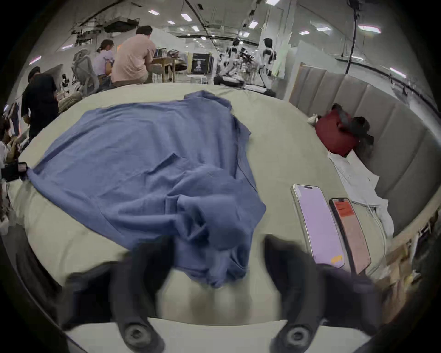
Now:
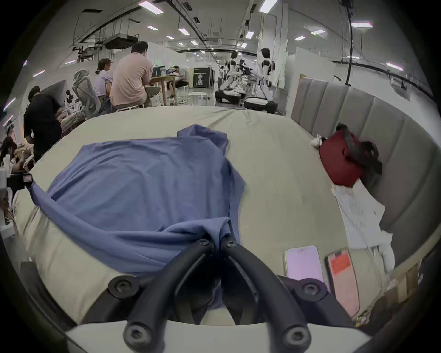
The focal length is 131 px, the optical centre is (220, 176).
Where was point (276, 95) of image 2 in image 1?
[275, 84]
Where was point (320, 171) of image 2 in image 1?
[316, 140]
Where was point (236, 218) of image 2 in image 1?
[245, 156]
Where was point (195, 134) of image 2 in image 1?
[202, 96]
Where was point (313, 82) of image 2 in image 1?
[312, 70]
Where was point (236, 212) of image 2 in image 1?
[244, 151]
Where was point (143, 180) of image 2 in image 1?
[152, 126]
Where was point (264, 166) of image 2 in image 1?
[265, 127]
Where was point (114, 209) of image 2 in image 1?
[121, 148]
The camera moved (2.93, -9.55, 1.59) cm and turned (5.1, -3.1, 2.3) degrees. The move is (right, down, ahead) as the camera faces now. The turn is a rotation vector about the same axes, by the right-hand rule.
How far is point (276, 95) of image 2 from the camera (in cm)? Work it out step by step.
Match in image 1: (275, 84)
Lens distortion: too large to triangulate
Depth by eye: about 273.5 cm
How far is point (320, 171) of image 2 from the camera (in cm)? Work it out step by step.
Match in image 1: (316, 140)
Lens distortion: too large to triangulate
Depth by eye: about 36.6 cm
